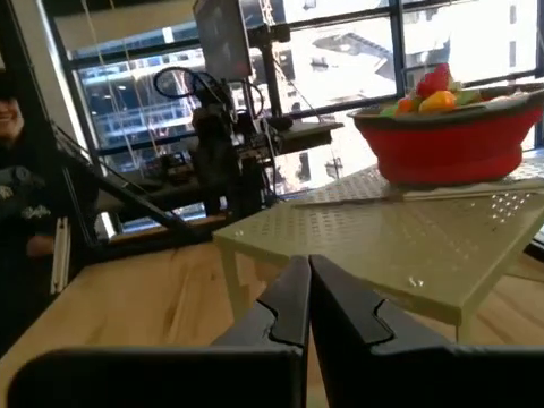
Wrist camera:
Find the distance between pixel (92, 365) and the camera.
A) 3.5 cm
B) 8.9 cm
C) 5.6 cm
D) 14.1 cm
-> A
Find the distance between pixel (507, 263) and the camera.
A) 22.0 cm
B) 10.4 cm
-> A
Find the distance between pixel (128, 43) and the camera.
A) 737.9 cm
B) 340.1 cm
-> B
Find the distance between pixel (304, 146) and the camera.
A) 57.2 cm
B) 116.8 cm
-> B
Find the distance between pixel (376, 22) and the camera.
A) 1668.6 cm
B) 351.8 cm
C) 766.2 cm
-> B
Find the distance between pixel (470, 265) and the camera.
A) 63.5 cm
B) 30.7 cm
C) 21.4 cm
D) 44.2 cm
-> C
